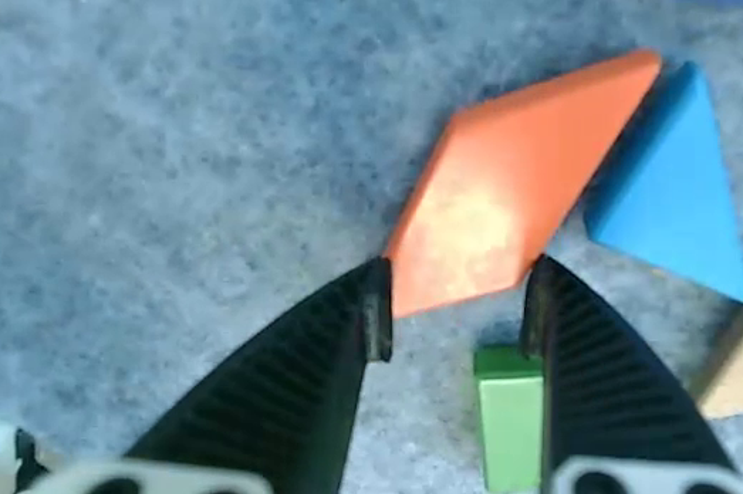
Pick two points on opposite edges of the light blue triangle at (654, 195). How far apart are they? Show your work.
Physical size ≈ 2.5 cm
Endpoints: (584, 211), (727, 180)
Size in the image = sqrt((727 - 584)^2 + (211 - 180)^2) = 146 px
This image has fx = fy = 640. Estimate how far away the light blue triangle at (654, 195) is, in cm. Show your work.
Depth = focal length * physical size / size in the image = 640 * 2.5 / 146 = 11.0 cm
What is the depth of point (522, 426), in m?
0.133
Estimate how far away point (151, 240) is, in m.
0.130
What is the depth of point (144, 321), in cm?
13.9
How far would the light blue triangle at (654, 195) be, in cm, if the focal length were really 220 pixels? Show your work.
Depth = focal length * physical size / size in the image = 220 * 2.5 / 146 = 3.8 cm
